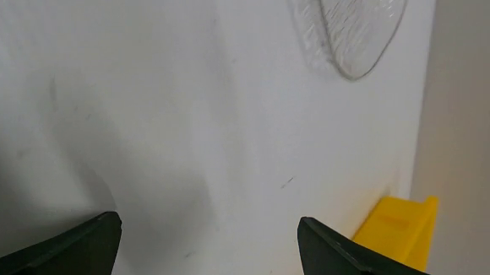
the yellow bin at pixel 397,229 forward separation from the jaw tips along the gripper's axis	12 cm
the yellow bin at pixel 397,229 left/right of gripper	Right
